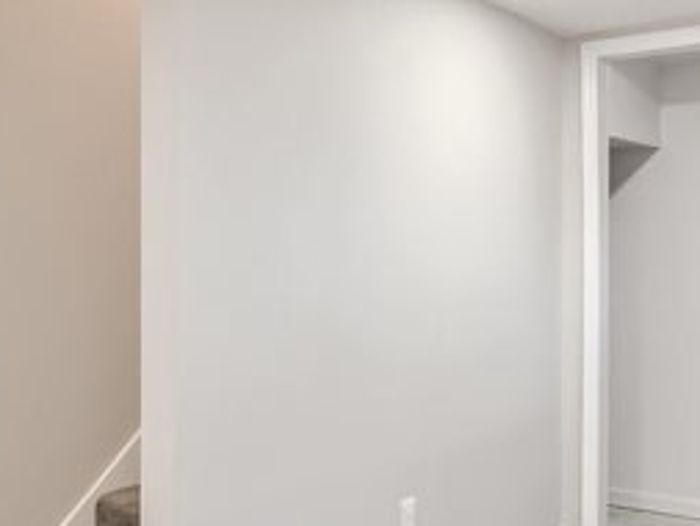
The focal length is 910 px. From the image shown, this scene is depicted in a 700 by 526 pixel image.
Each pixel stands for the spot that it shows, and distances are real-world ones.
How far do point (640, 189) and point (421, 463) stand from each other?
2399 mm

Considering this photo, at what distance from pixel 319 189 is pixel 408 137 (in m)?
0.53

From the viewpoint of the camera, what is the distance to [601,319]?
13.4 feet

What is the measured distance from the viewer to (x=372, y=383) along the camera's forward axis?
2.89m

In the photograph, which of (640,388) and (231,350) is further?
(640,388)

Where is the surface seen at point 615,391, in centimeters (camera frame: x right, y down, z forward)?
(143, 69, 491)

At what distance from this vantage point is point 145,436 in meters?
2.26

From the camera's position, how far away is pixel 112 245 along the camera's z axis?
3.37m

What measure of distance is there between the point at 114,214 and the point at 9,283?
510mm

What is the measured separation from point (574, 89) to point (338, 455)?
2.18 metres

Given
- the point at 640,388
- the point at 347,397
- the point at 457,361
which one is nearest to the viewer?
the point at 347,397

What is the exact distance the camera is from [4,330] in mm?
3004

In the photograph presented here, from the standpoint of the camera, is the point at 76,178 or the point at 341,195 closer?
the point at 341,195

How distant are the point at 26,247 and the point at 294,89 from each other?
3.78ft

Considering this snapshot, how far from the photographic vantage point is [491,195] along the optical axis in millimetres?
3560

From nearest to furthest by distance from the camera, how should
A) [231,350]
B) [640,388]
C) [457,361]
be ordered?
[231,350] → [457,361] → [640,388]

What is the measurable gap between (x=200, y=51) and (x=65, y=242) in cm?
122

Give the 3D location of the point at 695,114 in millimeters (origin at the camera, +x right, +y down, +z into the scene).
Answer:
(1771, -759, 4676)

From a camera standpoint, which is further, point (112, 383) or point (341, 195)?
point (112, 383)

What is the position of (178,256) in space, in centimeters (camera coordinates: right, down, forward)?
(-42, -2, 220)

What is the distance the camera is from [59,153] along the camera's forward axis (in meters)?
3.17

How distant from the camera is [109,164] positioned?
335 centimetres

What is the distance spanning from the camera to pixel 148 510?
2.25 metres
